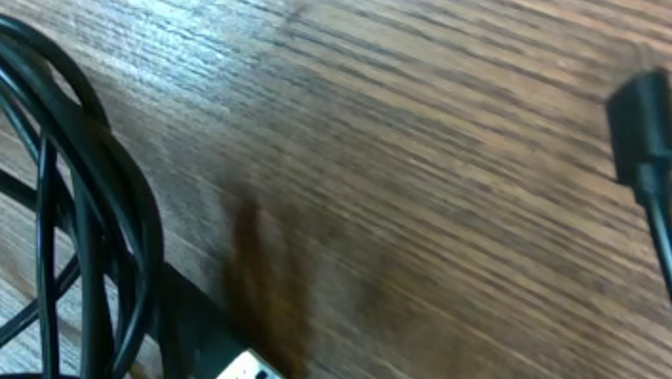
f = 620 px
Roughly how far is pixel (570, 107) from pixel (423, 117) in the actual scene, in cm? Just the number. 2.6
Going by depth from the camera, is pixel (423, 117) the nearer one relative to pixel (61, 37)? yep
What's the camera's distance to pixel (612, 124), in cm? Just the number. 11.2
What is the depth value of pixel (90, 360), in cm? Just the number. 10.2
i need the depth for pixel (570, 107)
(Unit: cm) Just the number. 11.8
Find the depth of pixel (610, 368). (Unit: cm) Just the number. 11.4
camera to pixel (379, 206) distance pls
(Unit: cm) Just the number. 12.8
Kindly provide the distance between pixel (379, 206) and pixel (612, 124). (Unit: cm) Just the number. 4.4
